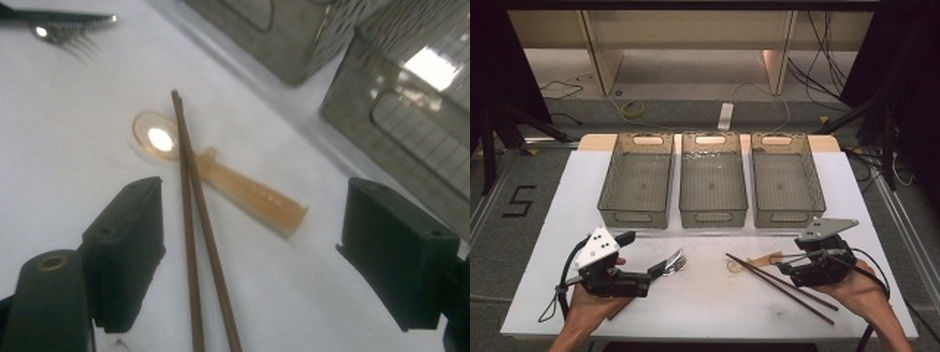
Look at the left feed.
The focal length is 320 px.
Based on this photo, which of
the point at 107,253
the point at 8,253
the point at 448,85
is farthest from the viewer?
the point at 448,85

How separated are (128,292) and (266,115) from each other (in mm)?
194

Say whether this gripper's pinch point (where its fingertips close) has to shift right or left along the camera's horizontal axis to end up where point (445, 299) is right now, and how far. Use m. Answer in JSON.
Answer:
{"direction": "right", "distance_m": 0.041}

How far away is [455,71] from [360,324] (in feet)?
0.742

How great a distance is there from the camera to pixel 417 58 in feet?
0.907

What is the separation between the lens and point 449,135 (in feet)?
0.568

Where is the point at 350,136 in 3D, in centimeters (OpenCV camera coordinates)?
(8.3, -2.8, 23.4)

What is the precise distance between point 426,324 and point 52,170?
8.67 inches

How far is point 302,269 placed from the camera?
0.652 feet

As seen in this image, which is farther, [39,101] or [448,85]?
[448,85]

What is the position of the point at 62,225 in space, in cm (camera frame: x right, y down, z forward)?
(-10.9, 3.1, 19.8)

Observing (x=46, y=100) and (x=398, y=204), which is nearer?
(x=398, y=204)

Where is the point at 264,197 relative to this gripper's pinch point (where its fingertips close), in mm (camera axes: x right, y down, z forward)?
(14, 7, 90)

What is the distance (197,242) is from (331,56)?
0.596ft

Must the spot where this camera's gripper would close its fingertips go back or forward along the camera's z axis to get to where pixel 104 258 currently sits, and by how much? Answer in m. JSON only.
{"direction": "back", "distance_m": 0.047}

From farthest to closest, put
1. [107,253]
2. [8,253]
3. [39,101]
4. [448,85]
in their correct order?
[448,85]
[39,101]
[8,253]
[107,253]

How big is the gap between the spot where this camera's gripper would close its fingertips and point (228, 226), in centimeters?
9.8

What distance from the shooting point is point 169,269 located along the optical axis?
19.3 cm

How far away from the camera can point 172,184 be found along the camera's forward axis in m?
0.215

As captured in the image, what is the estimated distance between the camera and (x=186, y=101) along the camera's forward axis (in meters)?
0.243

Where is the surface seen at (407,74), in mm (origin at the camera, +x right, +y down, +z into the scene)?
(90, -53, 169)

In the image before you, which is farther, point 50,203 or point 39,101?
point 39,101

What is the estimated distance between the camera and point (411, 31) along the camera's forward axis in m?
0.272

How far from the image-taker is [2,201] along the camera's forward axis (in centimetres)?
20.1

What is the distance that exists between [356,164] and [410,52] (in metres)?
0.128

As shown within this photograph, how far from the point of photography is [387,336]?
187mm

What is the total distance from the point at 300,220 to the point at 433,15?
0.237 meters
